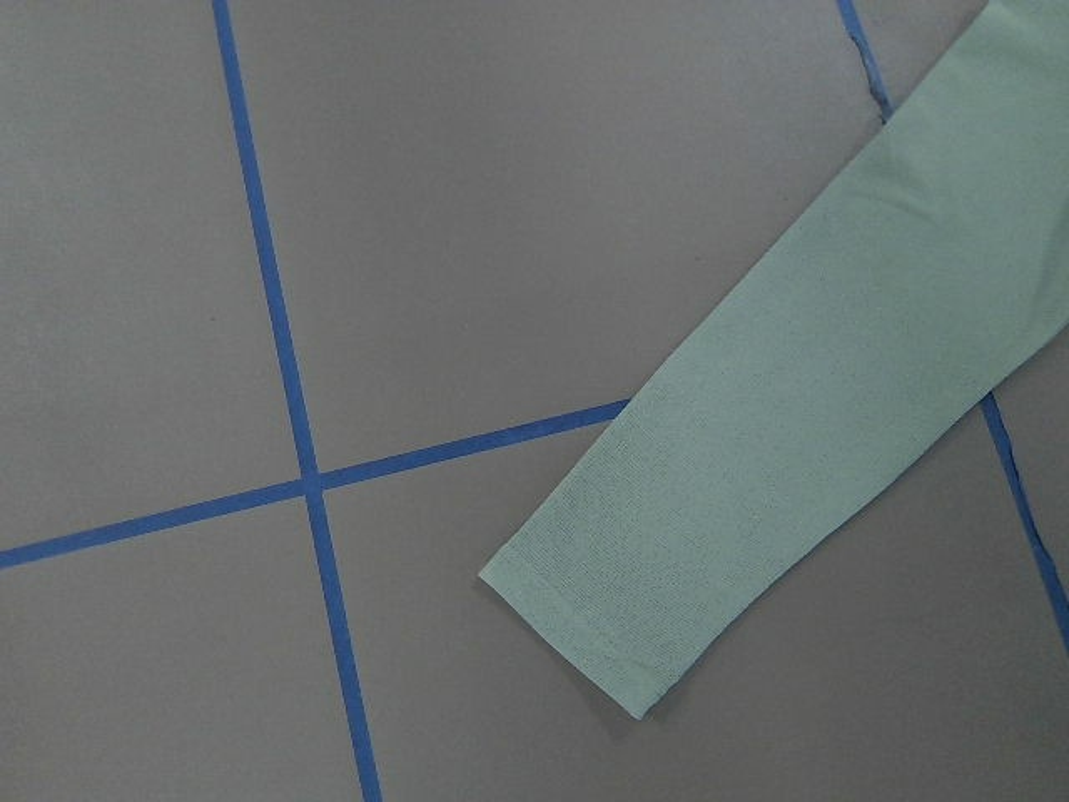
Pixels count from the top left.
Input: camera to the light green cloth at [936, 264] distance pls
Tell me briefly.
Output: Maybe 0.477 m.
